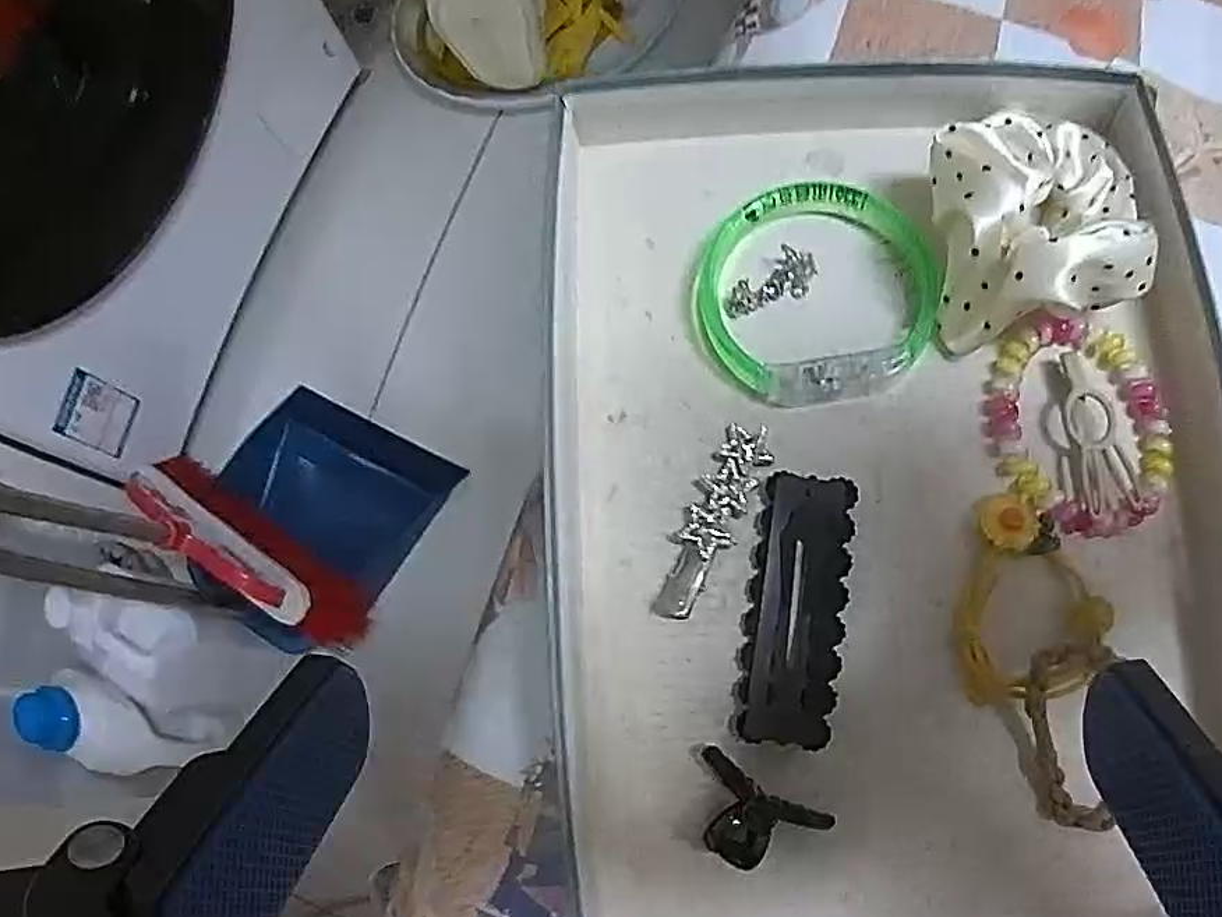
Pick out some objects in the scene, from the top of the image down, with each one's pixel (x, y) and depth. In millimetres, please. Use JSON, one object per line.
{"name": "green bracelet", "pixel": [840, 376], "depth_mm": 261}
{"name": "pink yellow beaded bracelet", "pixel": [1109, 423], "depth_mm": 260}
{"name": "silver star hair clip", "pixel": [726, 493], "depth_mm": 261}
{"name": "blue dustpan", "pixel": [359, 496], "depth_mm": 844}
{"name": "black hair clip", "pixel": [793, 627], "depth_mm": 248}
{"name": "white plastic bottle", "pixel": [197, 679], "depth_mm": 660}
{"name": "white plastic bottle", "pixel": [78, 715], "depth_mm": 577}
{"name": "black hair clip", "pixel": [741, 833], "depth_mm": 223}

